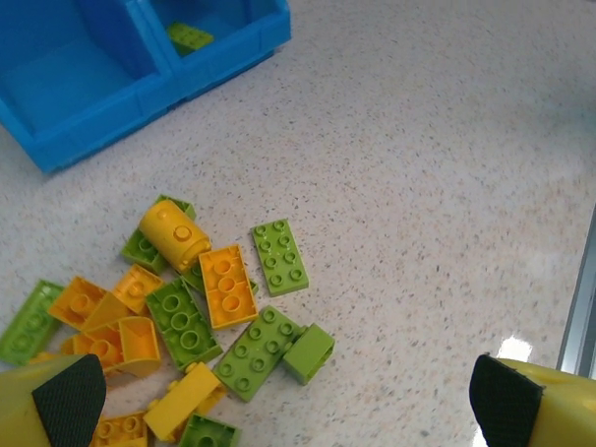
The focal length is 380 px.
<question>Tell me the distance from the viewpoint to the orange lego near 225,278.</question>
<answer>Around 277mm</answer>
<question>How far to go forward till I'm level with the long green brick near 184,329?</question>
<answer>Around 143mm</answer>
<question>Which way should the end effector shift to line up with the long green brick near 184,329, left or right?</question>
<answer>Left</answer>
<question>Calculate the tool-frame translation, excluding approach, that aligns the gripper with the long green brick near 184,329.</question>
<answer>Left 73mm and down 110mm</answer>
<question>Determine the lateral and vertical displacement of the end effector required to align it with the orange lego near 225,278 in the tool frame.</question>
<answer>Left 44mm and down 80mm</answer>
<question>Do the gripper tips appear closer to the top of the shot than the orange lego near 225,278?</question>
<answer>No</answer>
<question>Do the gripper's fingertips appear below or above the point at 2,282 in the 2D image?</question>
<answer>Below</answer>
